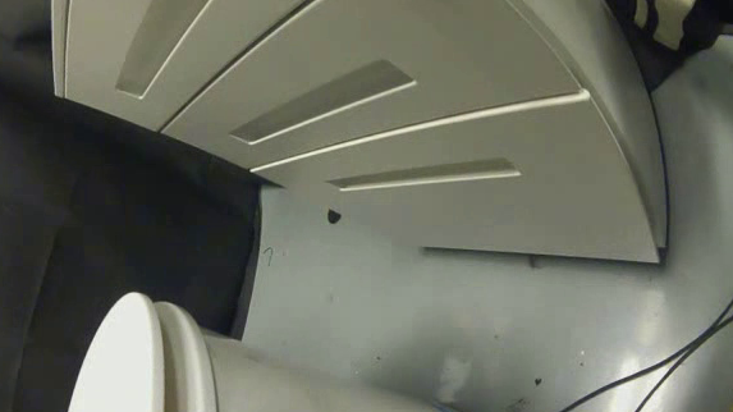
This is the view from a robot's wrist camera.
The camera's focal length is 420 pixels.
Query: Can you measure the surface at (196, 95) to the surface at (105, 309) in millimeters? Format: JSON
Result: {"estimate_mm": 781}
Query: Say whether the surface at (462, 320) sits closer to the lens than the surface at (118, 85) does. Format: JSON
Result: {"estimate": false}
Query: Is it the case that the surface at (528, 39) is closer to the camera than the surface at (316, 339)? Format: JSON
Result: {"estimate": true}
